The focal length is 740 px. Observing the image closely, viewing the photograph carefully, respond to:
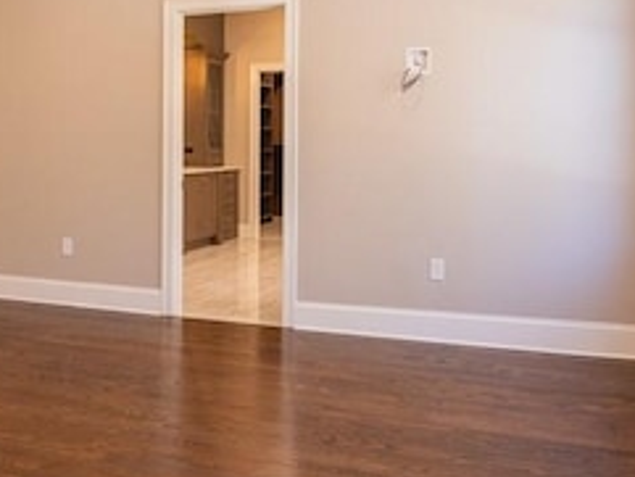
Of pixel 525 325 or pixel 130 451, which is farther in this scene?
pixel 525 325

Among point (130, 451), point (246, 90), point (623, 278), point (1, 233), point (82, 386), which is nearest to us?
point (130, 451)

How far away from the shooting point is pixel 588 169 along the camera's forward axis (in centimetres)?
427

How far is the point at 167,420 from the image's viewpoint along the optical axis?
10.6 ft

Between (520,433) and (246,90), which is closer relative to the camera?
(520,433)

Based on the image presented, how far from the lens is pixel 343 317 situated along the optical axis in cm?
476

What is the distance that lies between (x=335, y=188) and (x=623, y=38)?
1.85 meters

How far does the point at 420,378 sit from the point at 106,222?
258 centimetres

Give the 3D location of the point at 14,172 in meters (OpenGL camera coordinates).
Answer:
(-2.33, 0.51, -5.43)

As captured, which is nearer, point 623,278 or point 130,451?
point 130,451

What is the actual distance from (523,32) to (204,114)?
5396 mm

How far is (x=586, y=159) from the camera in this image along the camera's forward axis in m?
4.26

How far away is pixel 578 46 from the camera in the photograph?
4.20 meters

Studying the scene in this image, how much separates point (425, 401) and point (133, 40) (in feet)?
10.4

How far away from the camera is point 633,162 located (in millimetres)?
4202

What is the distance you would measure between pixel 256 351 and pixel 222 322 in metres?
0.75

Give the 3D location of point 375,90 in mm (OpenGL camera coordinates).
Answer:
(348, 936, -4573)

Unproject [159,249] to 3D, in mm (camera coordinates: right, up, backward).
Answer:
(-1130, -60, -5142)

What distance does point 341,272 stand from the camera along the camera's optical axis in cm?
475

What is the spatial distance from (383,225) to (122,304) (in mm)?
1997

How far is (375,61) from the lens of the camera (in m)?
4.55

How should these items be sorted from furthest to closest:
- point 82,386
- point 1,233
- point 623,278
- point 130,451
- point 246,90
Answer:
point 246,90 → point 1,233 → point 623,278 → point 82,386 → point 130,451

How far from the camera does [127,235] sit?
520cm
